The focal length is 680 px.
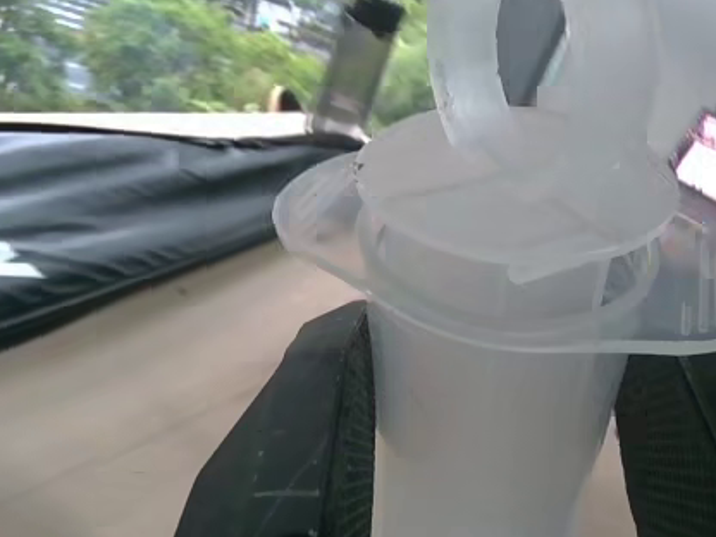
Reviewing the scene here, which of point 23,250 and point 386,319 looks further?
point 23,250

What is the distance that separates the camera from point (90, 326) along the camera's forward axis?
376 mm

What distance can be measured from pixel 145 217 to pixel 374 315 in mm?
375

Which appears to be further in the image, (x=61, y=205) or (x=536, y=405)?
(x=61, y=205)

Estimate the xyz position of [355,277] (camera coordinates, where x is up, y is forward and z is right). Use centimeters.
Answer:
(-0.1, 8.4, 0.0)

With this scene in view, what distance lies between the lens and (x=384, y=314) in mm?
85

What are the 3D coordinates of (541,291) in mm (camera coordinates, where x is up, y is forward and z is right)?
(-3, 75, 21)

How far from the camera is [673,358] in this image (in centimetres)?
7.4

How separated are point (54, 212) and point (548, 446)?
370 mm

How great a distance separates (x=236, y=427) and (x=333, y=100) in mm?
677

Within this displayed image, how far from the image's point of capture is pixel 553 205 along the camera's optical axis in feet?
0.256

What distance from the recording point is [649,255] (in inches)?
3.15

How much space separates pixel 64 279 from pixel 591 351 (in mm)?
337

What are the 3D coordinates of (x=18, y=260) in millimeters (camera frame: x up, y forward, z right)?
(3, 351, -166)

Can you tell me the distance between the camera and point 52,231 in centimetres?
38.1

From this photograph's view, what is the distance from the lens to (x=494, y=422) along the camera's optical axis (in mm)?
84

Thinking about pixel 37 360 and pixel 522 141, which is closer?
pixel 522 141

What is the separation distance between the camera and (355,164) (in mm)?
93

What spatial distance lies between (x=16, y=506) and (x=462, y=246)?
0.266m

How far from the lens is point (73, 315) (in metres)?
0.370

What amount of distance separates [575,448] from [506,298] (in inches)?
1.06
